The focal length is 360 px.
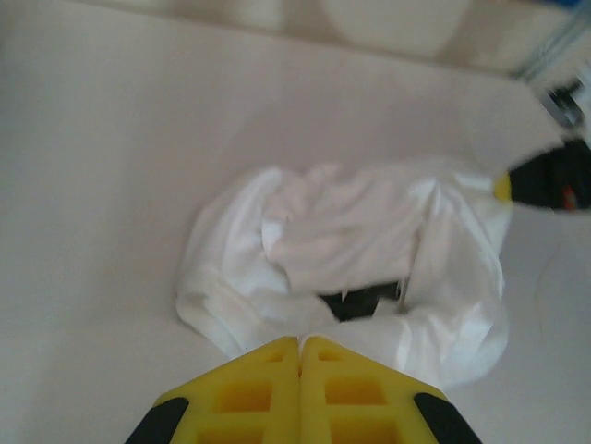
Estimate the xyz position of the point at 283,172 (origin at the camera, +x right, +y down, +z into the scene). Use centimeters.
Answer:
(-1.4, -5.4, 40.5)

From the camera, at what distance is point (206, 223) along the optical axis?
0.351 metres

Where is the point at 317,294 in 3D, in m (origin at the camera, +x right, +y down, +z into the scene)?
(0.020, 0.070, 0.351)

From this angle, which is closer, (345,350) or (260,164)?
(345,350)

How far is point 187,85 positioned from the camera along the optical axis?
1.417 ft

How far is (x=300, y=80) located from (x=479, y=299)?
36.1 centimetres

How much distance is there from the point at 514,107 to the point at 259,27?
50.3 centimetres

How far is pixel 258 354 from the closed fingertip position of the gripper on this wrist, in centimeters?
1.7

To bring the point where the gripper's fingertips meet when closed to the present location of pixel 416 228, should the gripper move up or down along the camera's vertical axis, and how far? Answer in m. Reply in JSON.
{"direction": "up", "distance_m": 0.028}

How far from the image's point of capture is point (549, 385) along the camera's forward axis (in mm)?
399

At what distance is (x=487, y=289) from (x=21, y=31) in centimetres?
54.8

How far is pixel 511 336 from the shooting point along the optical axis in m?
0.414

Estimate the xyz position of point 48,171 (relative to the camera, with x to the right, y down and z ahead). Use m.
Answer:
(-0.224, -0.045, 0.325)

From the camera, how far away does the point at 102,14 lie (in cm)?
44.1

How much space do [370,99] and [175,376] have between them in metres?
0.451

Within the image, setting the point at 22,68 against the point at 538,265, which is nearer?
the point at 22,68

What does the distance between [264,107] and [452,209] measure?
255 millimetres

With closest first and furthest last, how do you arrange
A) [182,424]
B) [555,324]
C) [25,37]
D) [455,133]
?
[182,424] < [25,37] < [555,324] < [455,133]

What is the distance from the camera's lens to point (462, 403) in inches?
13.83

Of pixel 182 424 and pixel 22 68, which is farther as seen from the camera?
pixel 22 68

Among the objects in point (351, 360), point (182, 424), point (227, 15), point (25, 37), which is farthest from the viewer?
point (227, 15)

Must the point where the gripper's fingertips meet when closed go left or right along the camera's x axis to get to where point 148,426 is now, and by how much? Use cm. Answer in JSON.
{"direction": "left", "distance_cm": 2.5}

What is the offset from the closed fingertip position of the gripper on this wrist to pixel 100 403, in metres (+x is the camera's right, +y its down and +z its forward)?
(-0.142, 0.095, 0.164)

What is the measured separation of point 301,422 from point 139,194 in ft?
1.080

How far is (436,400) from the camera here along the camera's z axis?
0.062 meters

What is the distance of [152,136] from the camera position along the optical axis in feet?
1.248

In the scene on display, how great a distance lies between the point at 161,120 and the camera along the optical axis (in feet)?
1.293
